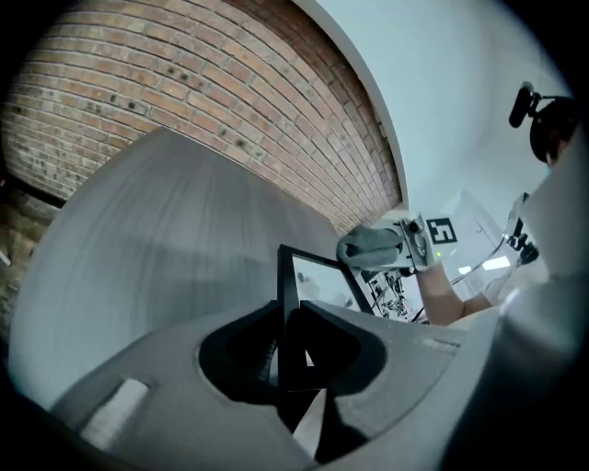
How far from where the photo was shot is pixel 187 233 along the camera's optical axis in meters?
0.239

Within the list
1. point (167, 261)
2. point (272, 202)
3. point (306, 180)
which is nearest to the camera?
point (167, 261)

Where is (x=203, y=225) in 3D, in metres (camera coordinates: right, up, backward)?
(-0.196, 0.017, -0.279)

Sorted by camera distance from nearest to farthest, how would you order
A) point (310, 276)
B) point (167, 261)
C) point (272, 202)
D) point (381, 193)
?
1. point (310, 276)
2. point (167, 261)
3. point (272, 202)
4. point (381, 193)

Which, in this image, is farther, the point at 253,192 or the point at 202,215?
the point at 253,192

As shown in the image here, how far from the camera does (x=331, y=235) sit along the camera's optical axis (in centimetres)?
91.7

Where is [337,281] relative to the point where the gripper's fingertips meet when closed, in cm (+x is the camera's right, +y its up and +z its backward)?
(4.3, -0.1, -4.0)

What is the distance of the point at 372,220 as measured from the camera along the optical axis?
4.667 feet

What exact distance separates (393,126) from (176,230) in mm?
952

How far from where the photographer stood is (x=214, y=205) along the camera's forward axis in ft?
1.114

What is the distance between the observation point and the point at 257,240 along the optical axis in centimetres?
37.6

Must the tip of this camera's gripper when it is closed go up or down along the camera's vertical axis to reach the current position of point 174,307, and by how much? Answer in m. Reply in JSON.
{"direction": "down", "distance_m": 0.055}

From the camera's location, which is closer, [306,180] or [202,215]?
[202,215]

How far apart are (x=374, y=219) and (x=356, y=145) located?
96.3cm

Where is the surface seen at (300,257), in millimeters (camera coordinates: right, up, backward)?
(9, -27, -156)

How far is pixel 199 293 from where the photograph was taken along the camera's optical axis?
0.632 ft

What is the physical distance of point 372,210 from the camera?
1.268 metres

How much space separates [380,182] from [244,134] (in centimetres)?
105.9

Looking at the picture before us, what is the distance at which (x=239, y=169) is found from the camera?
1.894 ft

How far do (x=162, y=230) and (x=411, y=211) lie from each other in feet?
6.047

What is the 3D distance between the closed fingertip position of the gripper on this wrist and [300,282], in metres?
0.023

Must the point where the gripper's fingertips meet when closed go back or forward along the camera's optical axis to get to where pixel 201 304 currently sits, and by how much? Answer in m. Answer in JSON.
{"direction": "forward", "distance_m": 0.074}

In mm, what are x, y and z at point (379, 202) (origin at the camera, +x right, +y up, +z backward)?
(854, 301, -1216)

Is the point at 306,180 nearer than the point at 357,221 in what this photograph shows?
Yes

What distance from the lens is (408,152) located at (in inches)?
25.27

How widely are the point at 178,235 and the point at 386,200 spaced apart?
61.46 inches

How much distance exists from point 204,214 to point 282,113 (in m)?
0.537
